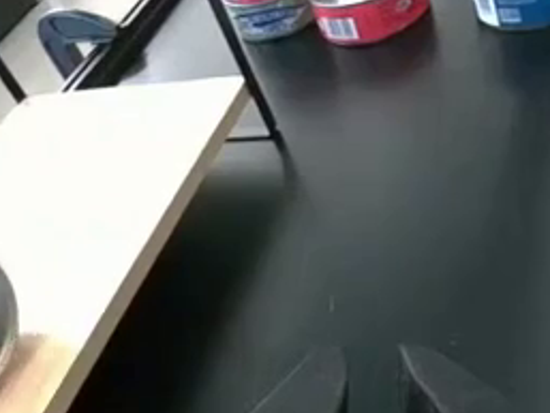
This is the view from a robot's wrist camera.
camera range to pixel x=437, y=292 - 31.9 centimeters
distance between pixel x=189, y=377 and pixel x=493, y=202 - 17.6 centimeters
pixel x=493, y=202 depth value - 34.8 centimeters
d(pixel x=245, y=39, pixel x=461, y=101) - 22.5 centimeters
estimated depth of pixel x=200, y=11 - 65.8 centimeters
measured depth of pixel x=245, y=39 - 58.1 centimeters
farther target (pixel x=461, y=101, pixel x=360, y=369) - Pixel x=461, y=101
